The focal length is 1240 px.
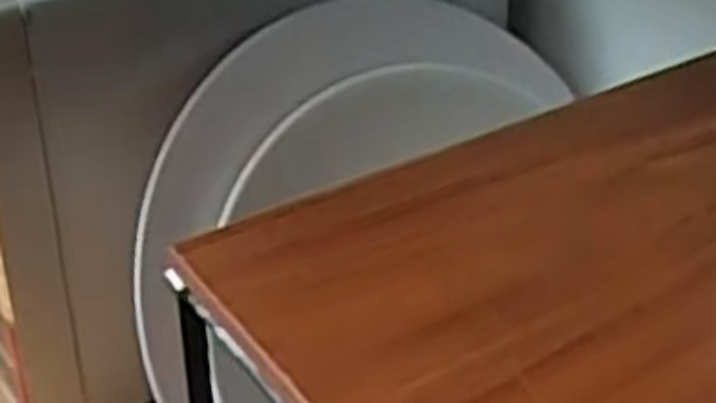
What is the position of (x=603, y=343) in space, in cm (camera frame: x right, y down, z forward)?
(7.8, 4.5, 39.0)

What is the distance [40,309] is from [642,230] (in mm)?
368

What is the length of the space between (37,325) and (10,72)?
0.589 feet

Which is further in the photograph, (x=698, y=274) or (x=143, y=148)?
(x=143, y=148)

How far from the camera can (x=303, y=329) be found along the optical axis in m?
0.396

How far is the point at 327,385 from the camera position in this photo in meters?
0.372

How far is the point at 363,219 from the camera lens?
17.42 inches

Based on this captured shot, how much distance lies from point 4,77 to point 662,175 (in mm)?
291

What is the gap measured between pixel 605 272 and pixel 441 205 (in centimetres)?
6.5

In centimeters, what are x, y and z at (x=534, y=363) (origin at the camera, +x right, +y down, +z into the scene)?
(5.5, 5.0, 38.5)

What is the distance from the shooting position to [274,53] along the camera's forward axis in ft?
1.965

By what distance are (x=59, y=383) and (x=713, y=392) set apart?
42.7 centimetres

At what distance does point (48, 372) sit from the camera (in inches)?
27.57

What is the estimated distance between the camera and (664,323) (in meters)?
0.399

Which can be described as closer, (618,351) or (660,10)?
(618,351)

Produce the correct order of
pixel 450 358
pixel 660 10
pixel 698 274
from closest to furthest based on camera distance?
pixel 450 358 < pixel 698 274 < pixel 660 10

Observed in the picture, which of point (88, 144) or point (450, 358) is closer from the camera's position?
point (450, 358)

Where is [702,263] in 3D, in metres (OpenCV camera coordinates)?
(0.121, 0.022, 0.431)

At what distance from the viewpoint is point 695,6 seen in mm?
772

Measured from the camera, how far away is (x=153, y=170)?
60.5 centimetres

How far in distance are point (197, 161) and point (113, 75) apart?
5.8cm

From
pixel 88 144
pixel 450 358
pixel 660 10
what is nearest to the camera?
pixel 450 358

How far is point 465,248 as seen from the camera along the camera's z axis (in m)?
0.428
